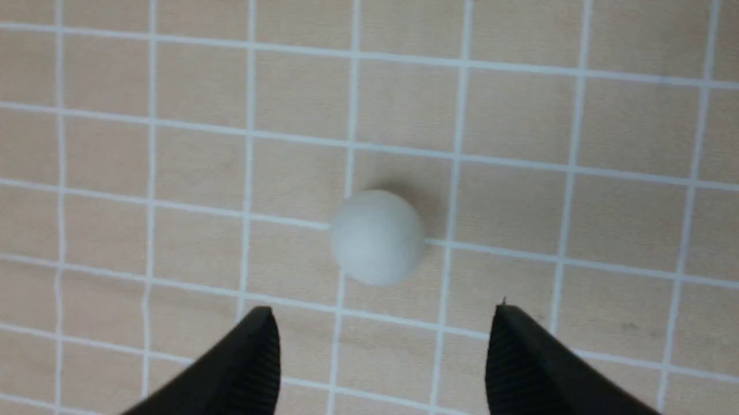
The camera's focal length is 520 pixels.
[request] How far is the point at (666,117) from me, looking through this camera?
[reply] About 21.1 centimeters.
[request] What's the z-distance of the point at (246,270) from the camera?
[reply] About 24.9 centimeters.
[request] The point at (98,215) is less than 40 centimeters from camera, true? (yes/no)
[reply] Yes.
